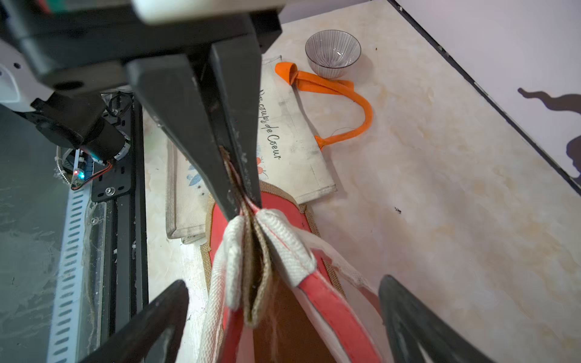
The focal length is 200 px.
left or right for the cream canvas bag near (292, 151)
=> Right
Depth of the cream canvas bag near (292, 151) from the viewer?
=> 0.372 meters
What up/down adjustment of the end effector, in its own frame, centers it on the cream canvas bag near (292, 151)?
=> 0.043 meters down
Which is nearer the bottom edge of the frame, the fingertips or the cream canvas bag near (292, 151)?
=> The fingertips
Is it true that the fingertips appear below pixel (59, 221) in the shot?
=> Yes
